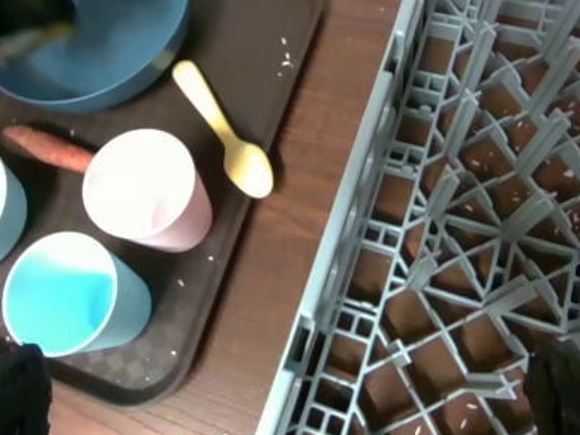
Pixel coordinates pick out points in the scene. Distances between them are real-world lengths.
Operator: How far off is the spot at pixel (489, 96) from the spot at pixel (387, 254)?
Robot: 157 mm.
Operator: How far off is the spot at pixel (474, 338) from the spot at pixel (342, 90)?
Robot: 223 mm.
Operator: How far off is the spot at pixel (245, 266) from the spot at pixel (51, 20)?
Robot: 233 mm.
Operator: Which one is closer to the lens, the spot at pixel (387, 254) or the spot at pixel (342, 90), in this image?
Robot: The spot at pixel (387, 254).
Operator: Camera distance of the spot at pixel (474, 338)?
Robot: 339 mm.
